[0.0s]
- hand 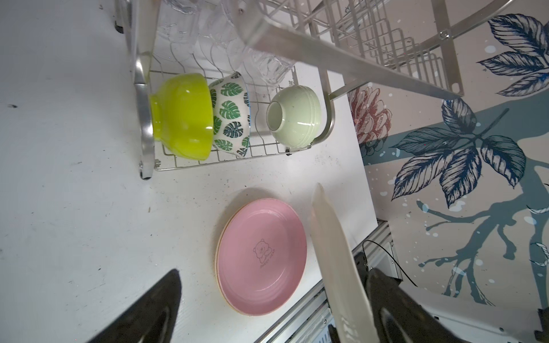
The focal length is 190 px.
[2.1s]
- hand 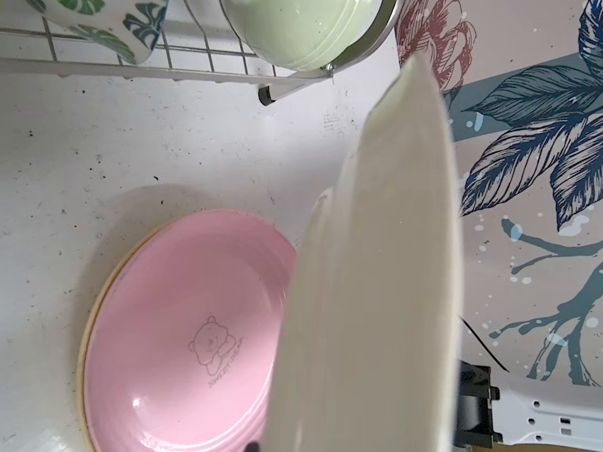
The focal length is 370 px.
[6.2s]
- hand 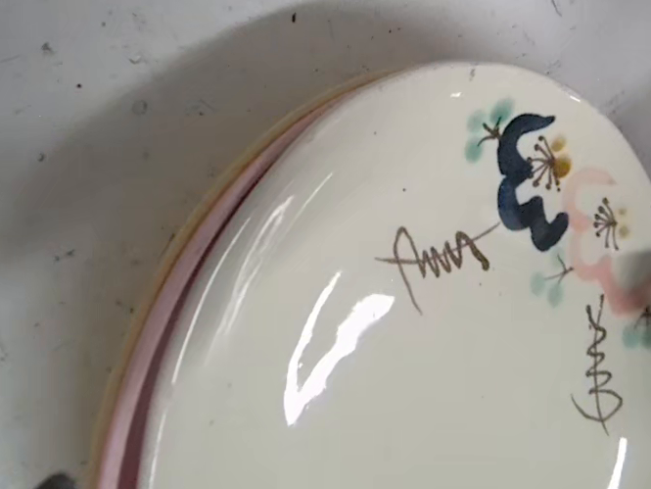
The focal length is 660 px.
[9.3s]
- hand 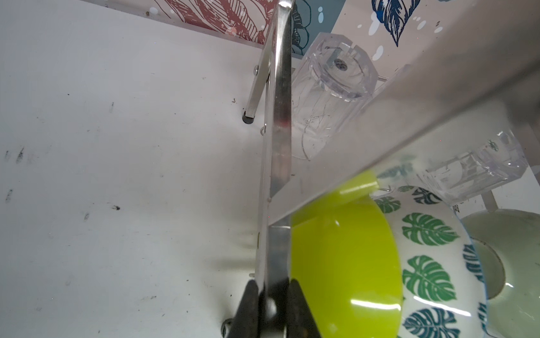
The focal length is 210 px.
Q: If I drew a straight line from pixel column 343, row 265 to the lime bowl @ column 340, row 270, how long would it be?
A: 3 millimeters.
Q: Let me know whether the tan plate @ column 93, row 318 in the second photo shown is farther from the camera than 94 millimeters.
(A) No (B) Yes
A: (B) Yes
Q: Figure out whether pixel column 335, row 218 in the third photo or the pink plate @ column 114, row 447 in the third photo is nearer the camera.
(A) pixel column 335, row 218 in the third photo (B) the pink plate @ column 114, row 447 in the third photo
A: (B) the pink plate @ column 114, row 447 in the third photo
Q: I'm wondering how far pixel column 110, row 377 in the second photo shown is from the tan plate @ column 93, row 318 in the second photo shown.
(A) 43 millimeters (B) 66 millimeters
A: (A) 43 millimeters
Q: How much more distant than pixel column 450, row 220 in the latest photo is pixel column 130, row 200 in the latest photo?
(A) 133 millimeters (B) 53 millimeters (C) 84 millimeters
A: (C) 84 millimeters
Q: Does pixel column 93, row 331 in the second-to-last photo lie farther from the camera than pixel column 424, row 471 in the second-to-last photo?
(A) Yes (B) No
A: (B) No
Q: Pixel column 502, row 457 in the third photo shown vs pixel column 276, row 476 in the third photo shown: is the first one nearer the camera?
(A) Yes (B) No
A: (B) No
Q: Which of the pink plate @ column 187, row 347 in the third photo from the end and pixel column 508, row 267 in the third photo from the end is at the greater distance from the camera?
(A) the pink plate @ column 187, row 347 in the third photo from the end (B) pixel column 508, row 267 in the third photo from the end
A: (B) pixel column 508, row 267 in the third photo from the end
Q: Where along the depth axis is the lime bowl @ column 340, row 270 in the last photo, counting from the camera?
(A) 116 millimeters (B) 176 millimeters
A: (A) 116 millimeters
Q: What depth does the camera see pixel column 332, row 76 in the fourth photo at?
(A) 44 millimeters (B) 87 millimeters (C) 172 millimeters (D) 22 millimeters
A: (C) 172 millimeters
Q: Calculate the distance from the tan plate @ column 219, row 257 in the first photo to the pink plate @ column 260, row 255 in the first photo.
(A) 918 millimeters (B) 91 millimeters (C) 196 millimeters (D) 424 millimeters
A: (B) 91 millimeters
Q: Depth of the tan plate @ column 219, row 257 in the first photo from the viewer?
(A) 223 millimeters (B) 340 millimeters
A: (B) 340 millimeters
